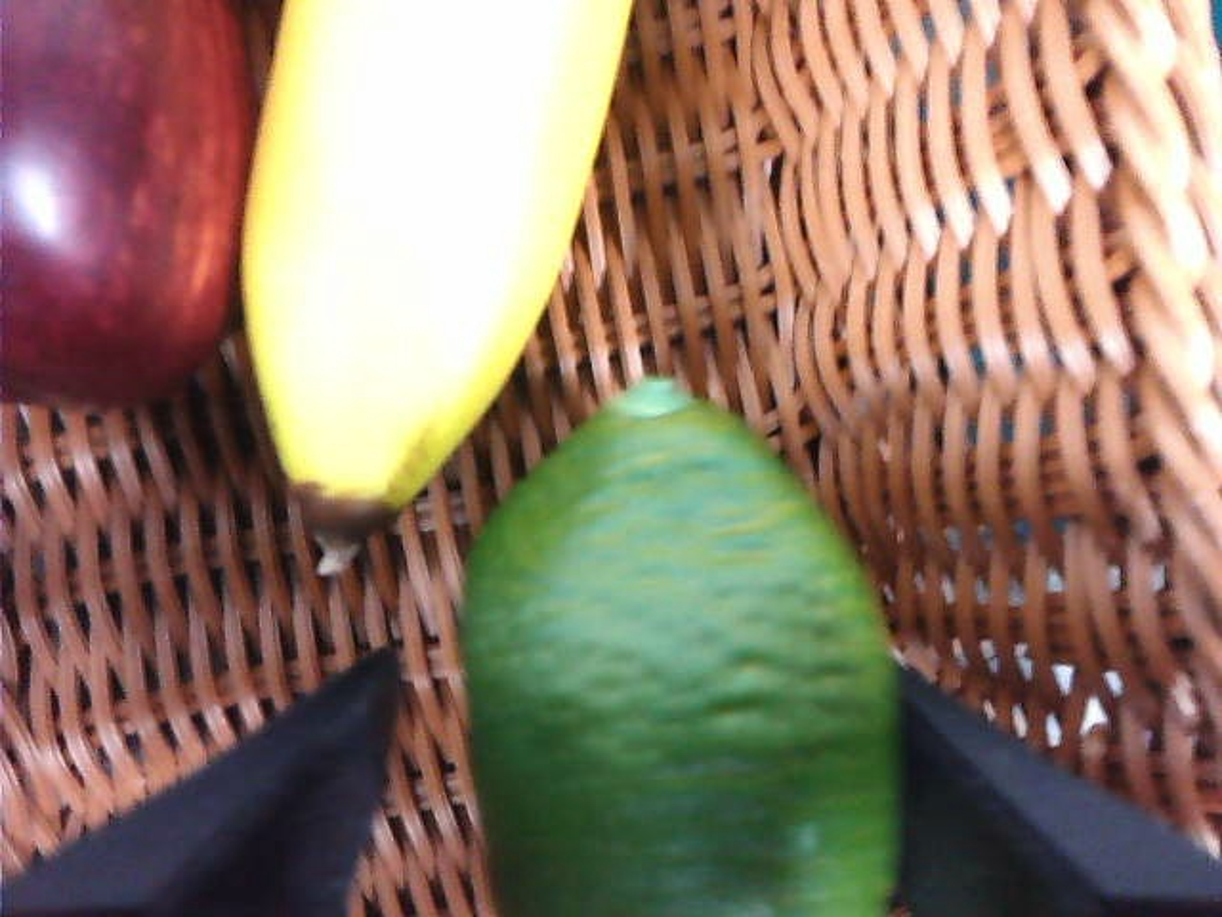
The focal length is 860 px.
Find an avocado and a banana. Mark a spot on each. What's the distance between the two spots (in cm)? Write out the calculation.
Avocado: pixel (678, 667), depth ≈ 8.9 cm
Banana: pixel (411, 230), depth ≈ 9.8 cm
Offset in the image plane ≈ 5.6 cm
Depth offset = 9.8 - 8.9 = 0.9 cm
Straight-line distance = √(offset in the image plane² + depth offset²) = √(5.6² + 0.9²) = 5.7 cm
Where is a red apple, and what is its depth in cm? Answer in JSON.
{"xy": [105, 193], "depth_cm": 9.0}
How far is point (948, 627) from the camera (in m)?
0.127
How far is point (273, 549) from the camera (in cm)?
14.0
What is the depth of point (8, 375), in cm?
10.2
